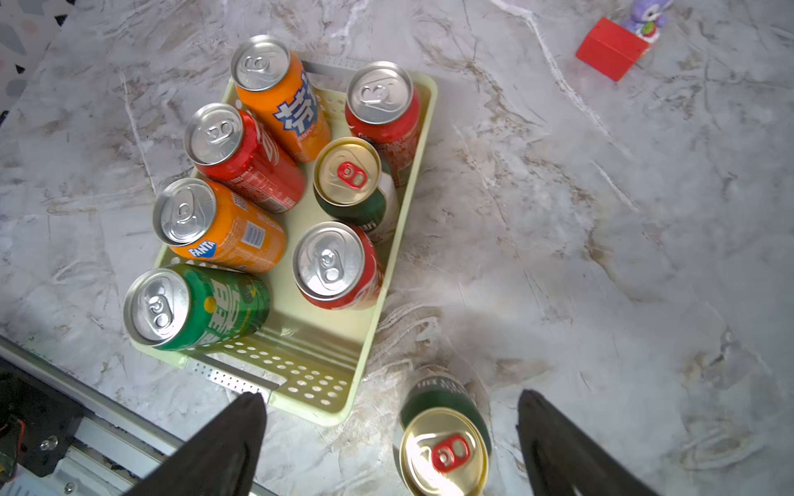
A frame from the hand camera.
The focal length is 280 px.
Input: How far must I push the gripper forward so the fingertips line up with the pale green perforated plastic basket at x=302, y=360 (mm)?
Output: The approach-axis offset between the TCP and the pale green perforated plastic basket at x=302, y=360 is 154 mm.
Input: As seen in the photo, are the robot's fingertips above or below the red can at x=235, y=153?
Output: The robot's fingertips appear below the red can at x=235, y=153 in the photo.
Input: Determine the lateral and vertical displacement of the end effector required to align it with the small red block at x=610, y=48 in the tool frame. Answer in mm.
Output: To center the small red block at x=610, y=48 on the tool axis, the gripper moves 239 mm right and 133 mm up.
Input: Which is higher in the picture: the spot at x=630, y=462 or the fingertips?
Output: In the picture, the fingertips appear higher than the spot at x=630, y=462.
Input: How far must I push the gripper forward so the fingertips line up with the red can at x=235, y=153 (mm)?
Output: The approach-axis offset between the TCP and the red can at x=235, y=153 is 174 mm.
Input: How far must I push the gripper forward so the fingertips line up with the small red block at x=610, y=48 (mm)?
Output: The approach-axis offset between the TCP and the small red block at x=610, y=48 is 305 mm.
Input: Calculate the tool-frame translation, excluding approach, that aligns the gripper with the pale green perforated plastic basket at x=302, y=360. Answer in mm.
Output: The sideways and vertical offset from the gripper's axis to the pale green perforated plastic basket at x=302, y=360 is 98 mm left and 148 mm down.
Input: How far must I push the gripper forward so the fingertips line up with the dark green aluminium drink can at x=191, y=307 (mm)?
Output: The approach-axis offset between the TCP and the dark green aluminium drink can at x=191, y=307 is 105 mm.
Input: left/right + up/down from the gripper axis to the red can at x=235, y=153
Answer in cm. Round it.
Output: Aligning the claw with the red can at x=235, y=153 in the end effector's frame takes 13 cm left and 5 cm up.
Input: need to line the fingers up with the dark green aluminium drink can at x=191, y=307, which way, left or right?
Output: Compared with the jaws, the dark green aluminium drink can at x=191, y=307 is off to the left.
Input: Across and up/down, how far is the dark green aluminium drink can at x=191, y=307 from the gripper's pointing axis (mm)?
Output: The in-plane displacement from the gripper axis to the dark green aluminium drink can at x=191, y=307 amounts to 152 mm left and 44 mm down.
